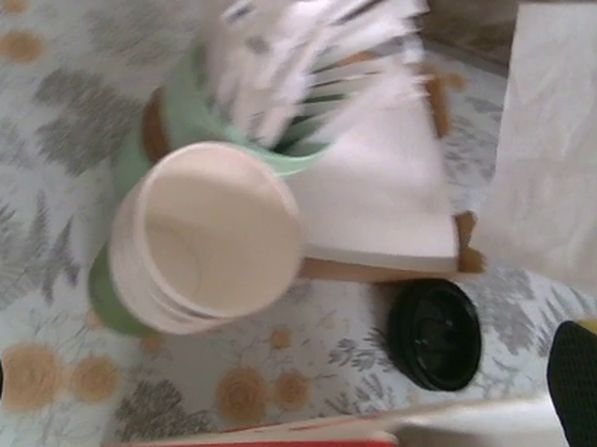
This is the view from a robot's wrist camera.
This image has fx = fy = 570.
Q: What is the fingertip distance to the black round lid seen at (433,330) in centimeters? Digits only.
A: 44.0
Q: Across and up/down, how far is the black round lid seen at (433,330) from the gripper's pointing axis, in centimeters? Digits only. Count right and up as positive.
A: 14.6, -28.7
